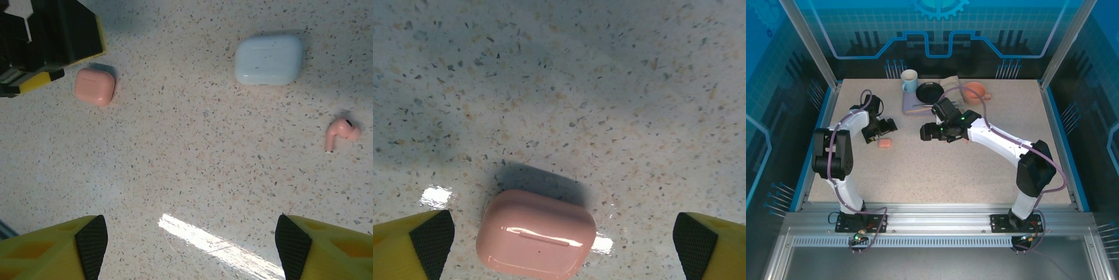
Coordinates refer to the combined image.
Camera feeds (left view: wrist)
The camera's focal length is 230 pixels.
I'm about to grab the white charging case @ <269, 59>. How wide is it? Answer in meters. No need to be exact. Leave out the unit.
0.06
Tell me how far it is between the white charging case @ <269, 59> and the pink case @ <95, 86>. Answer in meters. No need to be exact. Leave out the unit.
0.21
